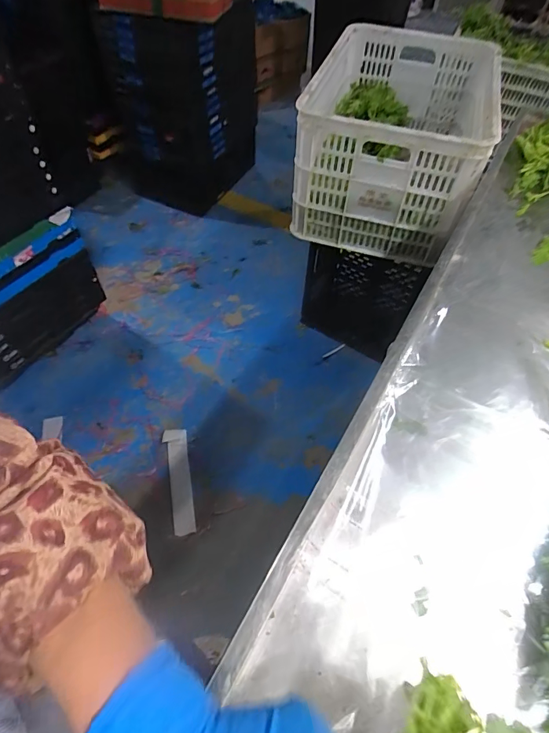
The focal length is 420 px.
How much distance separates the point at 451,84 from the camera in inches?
47.82

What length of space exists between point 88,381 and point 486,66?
5.259 feet

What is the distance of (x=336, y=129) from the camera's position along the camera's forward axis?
871 mm

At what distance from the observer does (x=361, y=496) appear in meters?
0.467

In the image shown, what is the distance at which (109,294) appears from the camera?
1.884m

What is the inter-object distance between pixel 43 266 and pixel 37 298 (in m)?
0.166

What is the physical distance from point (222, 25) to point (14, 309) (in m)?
1.252

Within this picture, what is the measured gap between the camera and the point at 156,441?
1.441 metres

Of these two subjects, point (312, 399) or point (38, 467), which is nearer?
point (38, 467)

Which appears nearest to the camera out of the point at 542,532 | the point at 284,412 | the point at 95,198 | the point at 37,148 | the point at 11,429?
the point at 11,429

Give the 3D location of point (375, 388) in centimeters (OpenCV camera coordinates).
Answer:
(12.8, 2.8, 53.6)

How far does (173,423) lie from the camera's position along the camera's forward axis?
58.19 inches

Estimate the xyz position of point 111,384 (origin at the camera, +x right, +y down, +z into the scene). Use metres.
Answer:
(-0.604, 0.068, 1.567)

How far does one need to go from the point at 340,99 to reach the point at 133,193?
4.368 feet

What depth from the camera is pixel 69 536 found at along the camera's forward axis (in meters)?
0.239

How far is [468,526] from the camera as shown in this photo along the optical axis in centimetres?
46.6

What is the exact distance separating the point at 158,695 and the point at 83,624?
56 millimetres

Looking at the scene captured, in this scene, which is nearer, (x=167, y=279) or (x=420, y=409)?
(x=420, y=409)

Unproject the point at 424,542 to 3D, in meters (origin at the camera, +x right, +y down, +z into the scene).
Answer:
(0.160, 0.187, 0.450)

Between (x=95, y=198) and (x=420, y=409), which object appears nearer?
(x=420, y=409)

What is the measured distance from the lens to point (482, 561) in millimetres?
444

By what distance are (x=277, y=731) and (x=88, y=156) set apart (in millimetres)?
2379

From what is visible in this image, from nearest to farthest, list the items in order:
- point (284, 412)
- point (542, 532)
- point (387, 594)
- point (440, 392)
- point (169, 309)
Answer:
point (387, 594), point (542, 532), point (440, 392), point (284, 412), point (169, 309)
